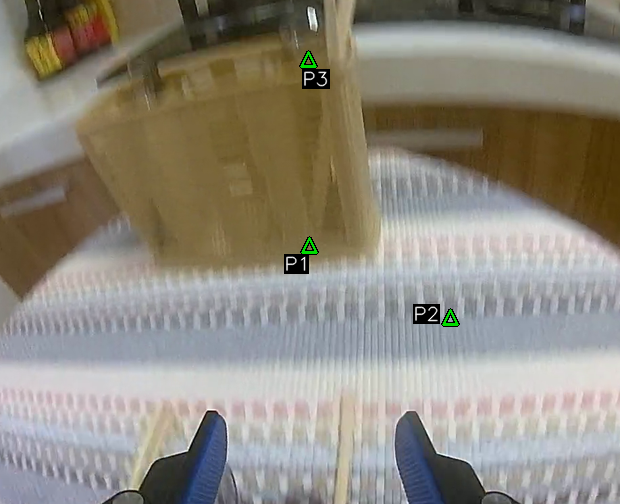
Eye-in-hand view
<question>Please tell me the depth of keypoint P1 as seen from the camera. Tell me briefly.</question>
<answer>Depth: 29.0 cm.</answer>
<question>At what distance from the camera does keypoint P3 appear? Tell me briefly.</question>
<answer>Roughly 25.3 cm.</answer>
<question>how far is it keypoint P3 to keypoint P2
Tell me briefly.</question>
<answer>18.9 cm or so.</answer>
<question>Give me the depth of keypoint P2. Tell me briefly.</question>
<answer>Estimated at 24.5 cm.</answer>
